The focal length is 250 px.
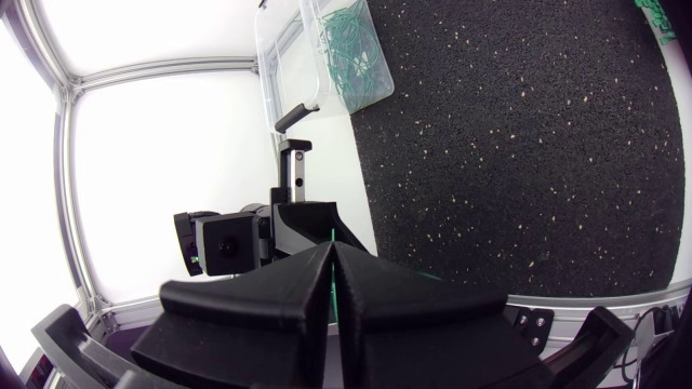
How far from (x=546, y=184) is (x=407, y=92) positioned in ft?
0.871

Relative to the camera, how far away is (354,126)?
51.0cm

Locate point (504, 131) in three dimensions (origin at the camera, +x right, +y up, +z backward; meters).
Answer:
(0.224, 0.068, -0.267)

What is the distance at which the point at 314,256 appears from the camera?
0.079m

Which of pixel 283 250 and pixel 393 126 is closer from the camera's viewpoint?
pixel 283 250

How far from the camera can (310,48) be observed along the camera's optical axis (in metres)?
0.286

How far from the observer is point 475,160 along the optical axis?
0.312 metres

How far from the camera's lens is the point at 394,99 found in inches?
16.15

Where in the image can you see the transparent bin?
(336, 53)

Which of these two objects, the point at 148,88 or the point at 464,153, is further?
the point at 148,88

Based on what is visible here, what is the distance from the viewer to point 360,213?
555mm

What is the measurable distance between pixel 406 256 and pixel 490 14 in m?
0.446

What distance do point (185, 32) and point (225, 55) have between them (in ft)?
0.675

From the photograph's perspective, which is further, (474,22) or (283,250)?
(474,22)

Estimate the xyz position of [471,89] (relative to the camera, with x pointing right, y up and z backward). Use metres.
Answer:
(0.192, 0.132, -0.292)

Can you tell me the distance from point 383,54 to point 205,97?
59.5 cm

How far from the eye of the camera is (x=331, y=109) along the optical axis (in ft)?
1.292

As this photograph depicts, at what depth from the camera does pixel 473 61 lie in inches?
10.90
